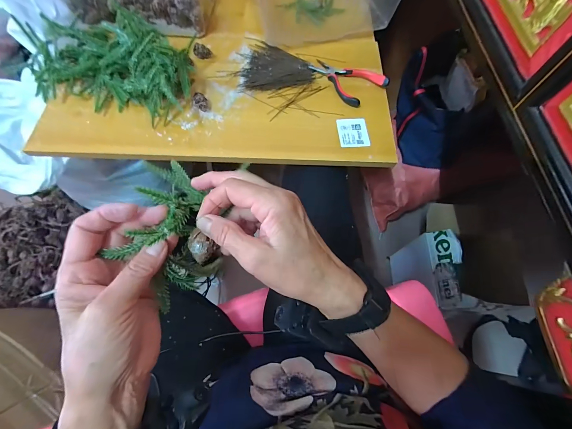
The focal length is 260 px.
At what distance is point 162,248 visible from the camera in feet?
0.67

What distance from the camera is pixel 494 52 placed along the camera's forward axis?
12.09 inches

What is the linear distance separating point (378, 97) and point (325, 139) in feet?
0.44

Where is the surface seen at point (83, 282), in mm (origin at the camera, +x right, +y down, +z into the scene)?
(-141, 47, 183)

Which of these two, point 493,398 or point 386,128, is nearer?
point 493,398

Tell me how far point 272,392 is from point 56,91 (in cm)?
58.4

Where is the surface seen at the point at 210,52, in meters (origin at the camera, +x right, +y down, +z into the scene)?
(-0.145, -0.310, 0.502)

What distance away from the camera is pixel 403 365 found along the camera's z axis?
0.23m

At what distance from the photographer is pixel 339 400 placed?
269 millimetres

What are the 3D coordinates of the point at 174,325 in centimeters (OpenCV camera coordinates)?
(-17.2, 17.2, 40.6)

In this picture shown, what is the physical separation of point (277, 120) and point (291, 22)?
24.6cm

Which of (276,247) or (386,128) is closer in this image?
(276,247)

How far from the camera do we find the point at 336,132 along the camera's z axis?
0.45 metres

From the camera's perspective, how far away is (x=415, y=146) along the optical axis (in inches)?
27.69

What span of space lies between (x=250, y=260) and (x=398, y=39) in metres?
0.97

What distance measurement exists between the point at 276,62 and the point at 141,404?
1.768 feet

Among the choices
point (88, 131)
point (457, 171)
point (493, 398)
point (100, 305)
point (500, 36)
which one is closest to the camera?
point (100, 305)

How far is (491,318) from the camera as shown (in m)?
0.81

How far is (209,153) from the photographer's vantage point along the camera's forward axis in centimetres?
42.9

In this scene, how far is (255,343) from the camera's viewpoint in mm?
463

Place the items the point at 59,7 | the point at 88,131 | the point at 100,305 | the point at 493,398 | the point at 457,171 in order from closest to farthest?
the point at 100,305 < the point at 493,398 < the point at 88,131 < the point at 59,7 < the point at 457,171

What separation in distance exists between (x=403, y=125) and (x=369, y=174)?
195mm

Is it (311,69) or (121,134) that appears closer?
(121,134)
